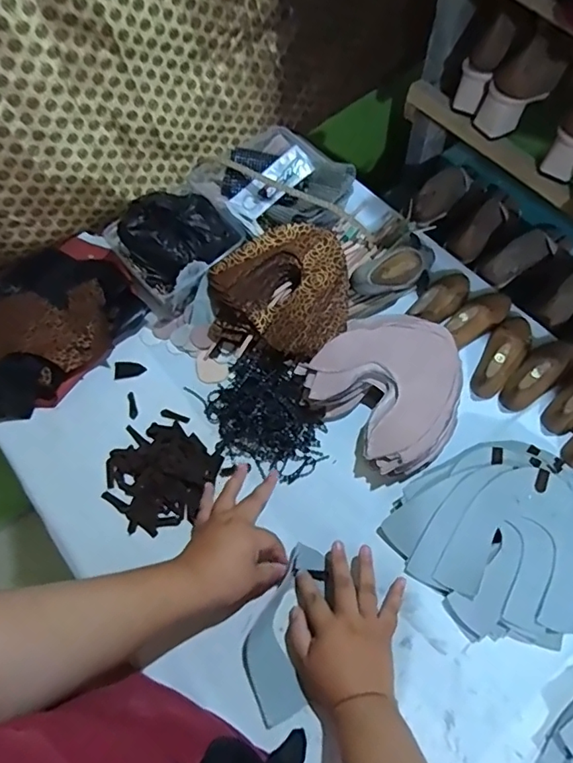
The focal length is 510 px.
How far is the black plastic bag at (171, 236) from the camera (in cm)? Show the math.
Endpoints: (133, 263), (214, 206)
True size ≈ 14.1 cm
Size in the image = √((214 − 133)² + (263 − 206)²) = 99 px
Distance from the camera = focal length × true size / size in the image = 510 × 14.1 / 99 = 72.6 cm
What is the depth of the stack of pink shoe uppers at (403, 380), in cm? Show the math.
Endpoints: (398, 314), (397, 480)
True size ≈ 21.5 cm
Size in the image = √((398 − 397)² + (480 − 314)²) = 166 px
Distance from the camera = focal length × true size / size in the image = 510 × 21.5 / 166 = 66.1 cm
